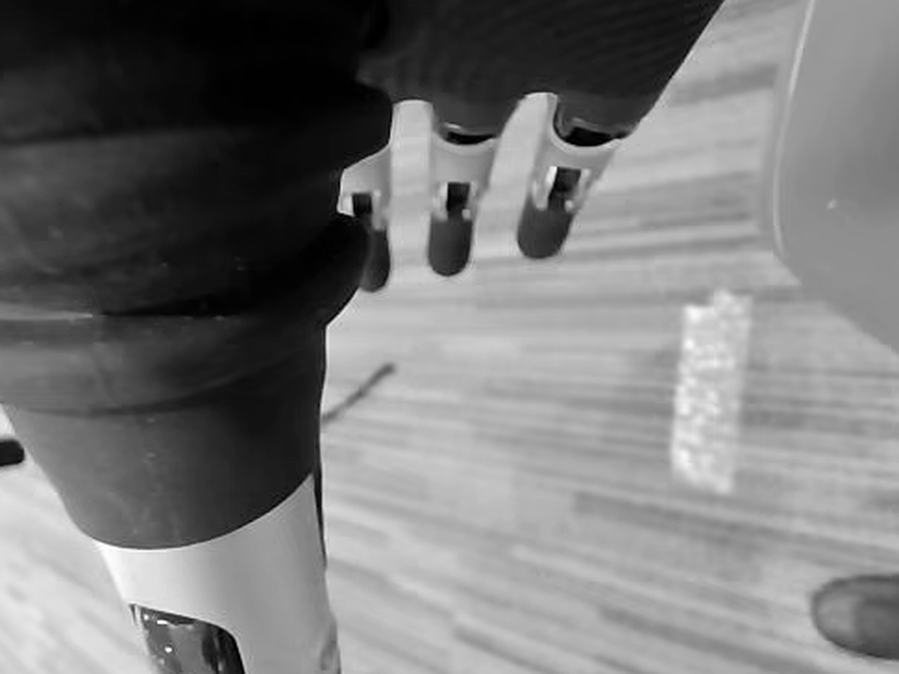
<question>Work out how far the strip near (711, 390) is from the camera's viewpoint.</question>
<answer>Roughly 22.7 inches</answer>
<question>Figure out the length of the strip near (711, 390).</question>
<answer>Roughly 8.2 inches</answer>
